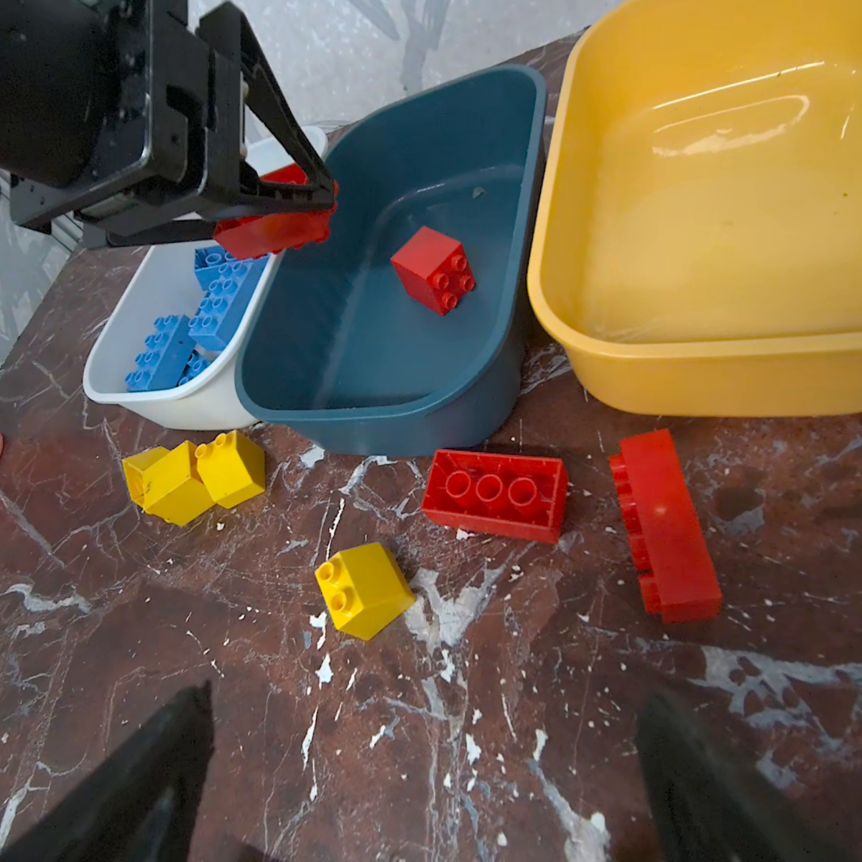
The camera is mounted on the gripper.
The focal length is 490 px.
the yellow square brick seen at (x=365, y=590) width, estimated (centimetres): 3.8
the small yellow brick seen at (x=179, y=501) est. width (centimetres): 4.2
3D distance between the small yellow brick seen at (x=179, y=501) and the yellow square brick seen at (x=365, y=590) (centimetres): 16.4
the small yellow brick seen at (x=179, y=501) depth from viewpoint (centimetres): 32.0
